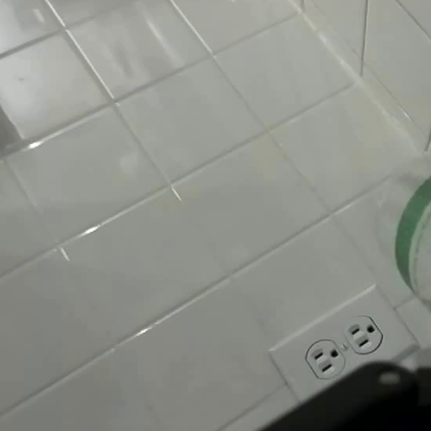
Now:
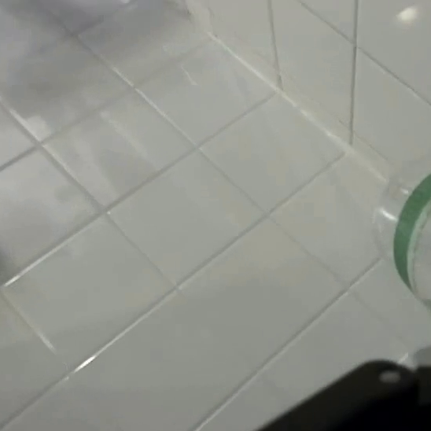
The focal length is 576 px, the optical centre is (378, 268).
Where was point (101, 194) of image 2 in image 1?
[113, 86]
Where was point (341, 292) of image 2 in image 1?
[324, 215]
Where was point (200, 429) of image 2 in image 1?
[167, 317]
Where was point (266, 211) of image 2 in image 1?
[267, 126]
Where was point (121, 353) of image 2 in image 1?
[107, 236]
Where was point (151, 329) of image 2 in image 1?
[138, 219]
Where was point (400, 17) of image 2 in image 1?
out of view
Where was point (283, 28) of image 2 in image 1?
out of view
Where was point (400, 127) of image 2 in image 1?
[405, 60]
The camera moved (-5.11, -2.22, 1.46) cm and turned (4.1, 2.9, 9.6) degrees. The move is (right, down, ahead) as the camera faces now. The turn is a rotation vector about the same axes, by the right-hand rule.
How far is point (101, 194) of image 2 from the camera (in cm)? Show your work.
Same point in image 1: (113, 86)
Lens distortion: small
Corrected for the turn = (113, 86) rotated by (-4.1, -2.9, -9.6) degrees = (58, 175)
Disparity in x = 58 - 101 = -43 px
Pixels from centre = 58 - 378 = -320 px
Depth = (focal length * move right - pixels from centre * move ahead) / disparity = (576 * (-5.11) - (-320) * 1.46) / (-43) = (-2943.36 - (-467.2)) / (-43) = -2476.16 / (-43) = 57.6 cm
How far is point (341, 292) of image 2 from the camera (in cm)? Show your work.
Same point in image 1: (324, 215)
Lens distortion: small
Corrected for the turn = (324, 215) rotated by (-4.1, -2.9, -9.6) degrees = (290, 268)
Disparity in x = 290 - 341 = -51 px
Pixels from centre = 290 - 378 = -88 px
Depth = (focal length * move right - pixels from centre * move ahead) / disparity = (576 * (-5.11) - (-88) * 1.46) / (-51) = (-2943.36 - (-128.48)) / (-51) = -2814.88 / (-51) = 55.2 cm
